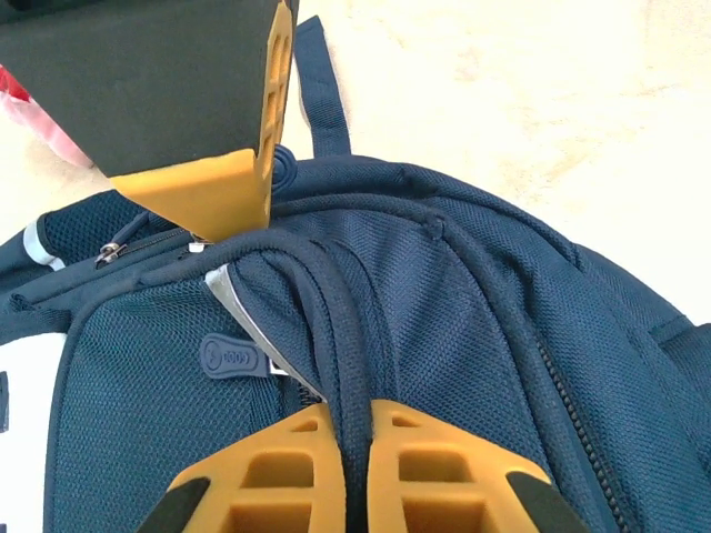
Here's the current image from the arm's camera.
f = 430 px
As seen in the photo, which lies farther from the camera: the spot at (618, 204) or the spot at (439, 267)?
the spot at (618, 204)
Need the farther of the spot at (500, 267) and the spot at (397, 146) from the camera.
the spot at (397, 146)
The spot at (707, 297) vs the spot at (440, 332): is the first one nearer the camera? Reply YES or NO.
NO
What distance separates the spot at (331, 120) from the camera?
about 262 mm
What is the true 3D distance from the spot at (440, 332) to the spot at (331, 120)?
about 188 mm
